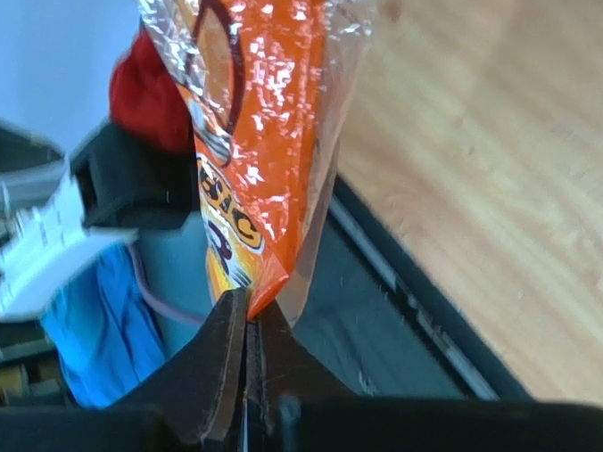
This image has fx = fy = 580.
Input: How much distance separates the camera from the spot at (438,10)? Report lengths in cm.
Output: About 32.0 centimeters.
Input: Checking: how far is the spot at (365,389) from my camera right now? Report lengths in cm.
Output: About 41.7 centimeters.
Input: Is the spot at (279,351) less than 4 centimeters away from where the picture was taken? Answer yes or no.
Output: No.
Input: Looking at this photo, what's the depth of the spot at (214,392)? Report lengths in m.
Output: About 0.078 meters.
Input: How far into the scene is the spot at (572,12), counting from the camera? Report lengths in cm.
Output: About 25.9 centimeters.
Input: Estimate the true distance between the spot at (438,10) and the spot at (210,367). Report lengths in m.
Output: About 0.284 meters.
